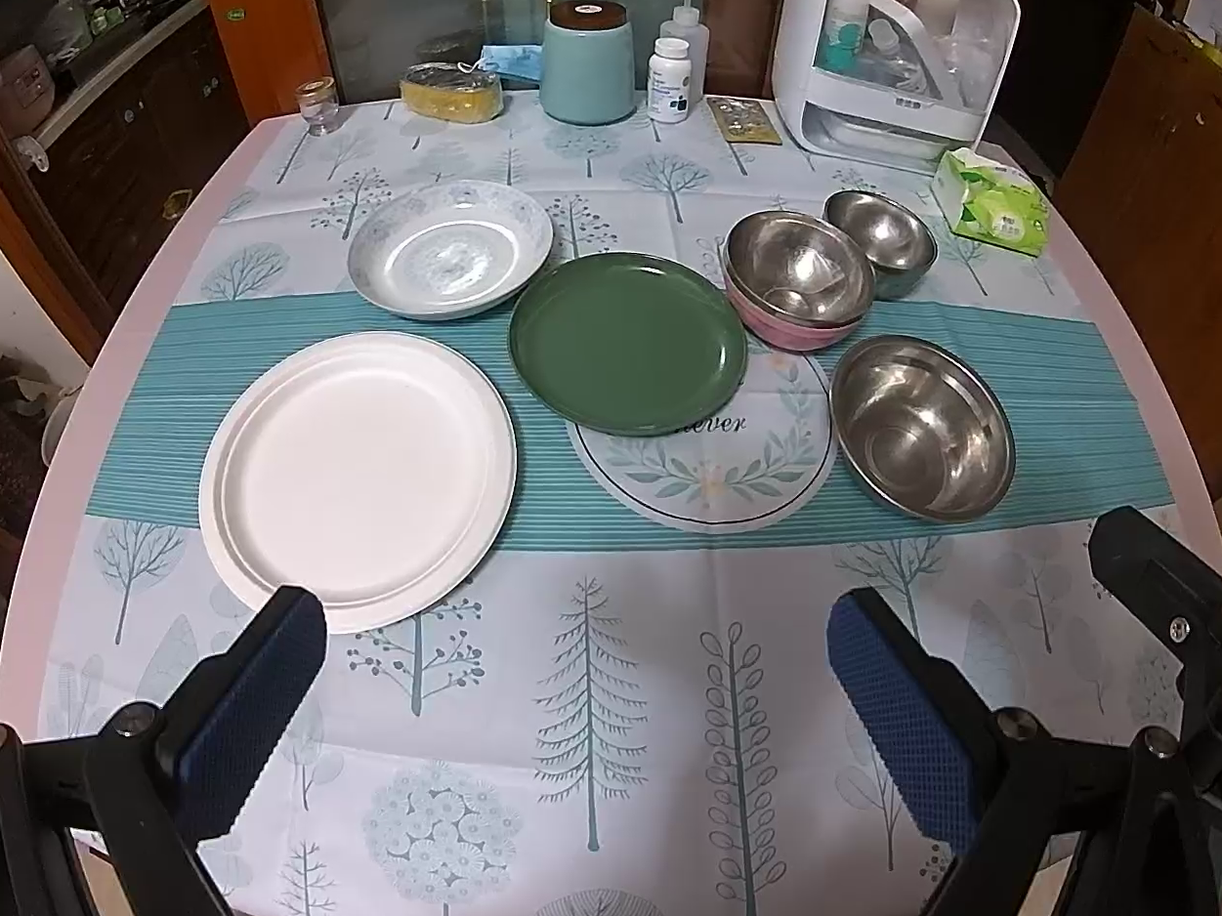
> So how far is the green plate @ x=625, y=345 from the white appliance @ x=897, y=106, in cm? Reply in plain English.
The Euclidean distance from the green plate @ x=625, y=345 to the white appliance @ x=897, y=106 measures 43.5 centimeters.
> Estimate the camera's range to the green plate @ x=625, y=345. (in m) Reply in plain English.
The z-distance from the camera to the green plate @ x=625, y=345 is 0.444 meters.
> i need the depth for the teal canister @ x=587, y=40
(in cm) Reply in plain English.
The camera is separated from the teal canister @ x=587, y=40 by 55.1 centimeters.
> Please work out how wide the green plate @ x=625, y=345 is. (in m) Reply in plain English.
The estimated width of the green plate @ x=625, y=345 is 0.174 meters.
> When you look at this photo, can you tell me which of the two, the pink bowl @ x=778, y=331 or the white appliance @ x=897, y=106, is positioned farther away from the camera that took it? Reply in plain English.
Out of the pink bowl @ x=778, y=331 and the white appliance @ x=897, y=106, the one further from the camera is the white appliance.
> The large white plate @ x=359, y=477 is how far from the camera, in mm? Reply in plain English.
The camera is separated from the large white plate @ x=359, y=477 by 389 millimeters.
